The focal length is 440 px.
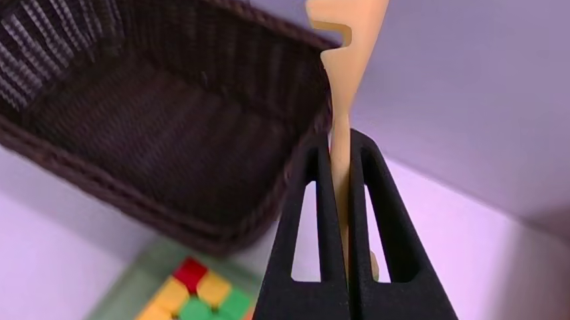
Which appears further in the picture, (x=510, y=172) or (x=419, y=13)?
(x=510, y=172)

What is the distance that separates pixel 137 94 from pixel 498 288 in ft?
1.233

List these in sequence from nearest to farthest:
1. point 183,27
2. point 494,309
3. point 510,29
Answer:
point 510,29, point 494,309, point 183,27

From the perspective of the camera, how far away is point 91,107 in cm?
41.9

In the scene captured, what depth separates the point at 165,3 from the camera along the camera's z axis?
399 mm

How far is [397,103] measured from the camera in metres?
0.368

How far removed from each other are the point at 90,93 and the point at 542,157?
1.332ft

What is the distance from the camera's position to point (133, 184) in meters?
0.375

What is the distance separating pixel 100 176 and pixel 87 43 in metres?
0.230

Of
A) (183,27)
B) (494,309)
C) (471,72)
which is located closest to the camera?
(471,72)

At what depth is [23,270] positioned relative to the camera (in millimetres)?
334

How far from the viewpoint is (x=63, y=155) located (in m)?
0.281

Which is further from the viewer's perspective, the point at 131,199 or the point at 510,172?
the point at 510,172

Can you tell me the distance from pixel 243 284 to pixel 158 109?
0.190 metres

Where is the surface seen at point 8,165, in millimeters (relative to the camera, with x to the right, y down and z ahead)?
(-244, 5, 388)

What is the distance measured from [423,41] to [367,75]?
0.061 meters

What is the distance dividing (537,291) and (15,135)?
0.419 meters

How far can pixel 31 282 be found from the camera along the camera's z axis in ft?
1.084

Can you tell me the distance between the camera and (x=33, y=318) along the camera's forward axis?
0.315 meters

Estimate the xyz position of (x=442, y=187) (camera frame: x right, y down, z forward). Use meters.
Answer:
(0.151, 0.026, 0.411)

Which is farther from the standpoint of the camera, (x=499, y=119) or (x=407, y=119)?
(x=407, y=119)

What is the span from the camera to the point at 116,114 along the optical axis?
0.416 metres

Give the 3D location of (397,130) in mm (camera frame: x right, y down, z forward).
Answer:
(102, -27, 392)
